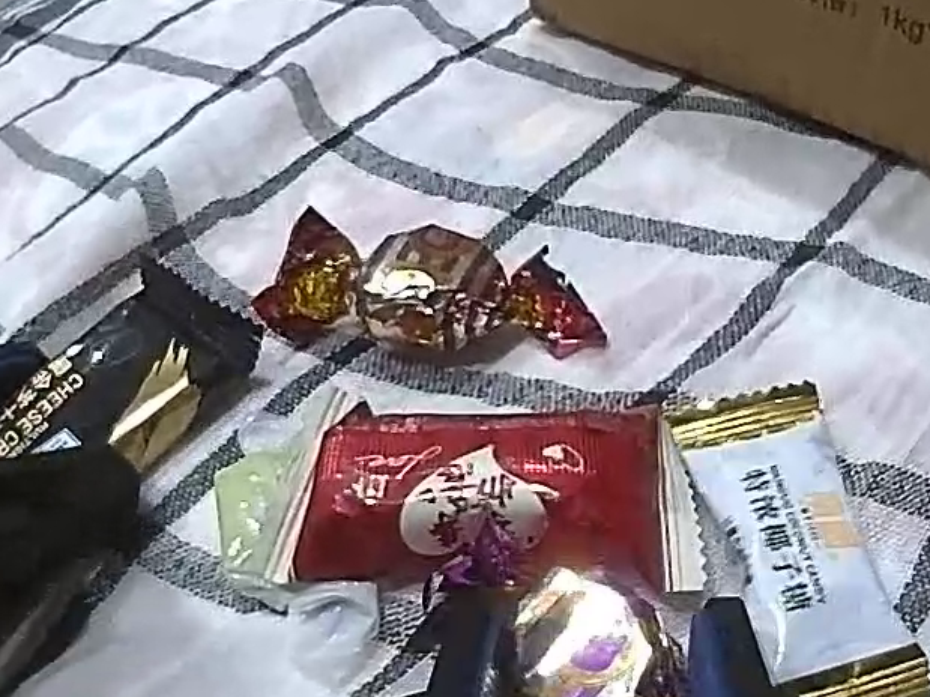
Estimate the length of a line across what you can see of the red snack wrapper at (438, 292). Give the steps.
Real size ≈ 5.9 cm
Edges: (279, 272), (591, 313)
Apparent size = sqrt((591 - 279)^2 + (313 - 272)^2) = 315 px
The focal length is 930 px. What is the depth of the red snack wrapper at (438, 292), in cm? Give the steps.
Distance = focal length * real size / apparent size = 930 * 5.9 / 315 = 17.4 cm
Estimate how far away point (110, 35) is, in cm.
27.8
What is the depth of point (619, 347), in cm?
17.1
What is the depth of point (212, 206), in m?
0.201
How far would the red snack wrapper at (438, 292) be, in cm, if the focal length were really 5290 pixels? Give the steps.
Distance = focal length * real size / apparent size = 5290 * 5.9 / 315 = 99.1 cm
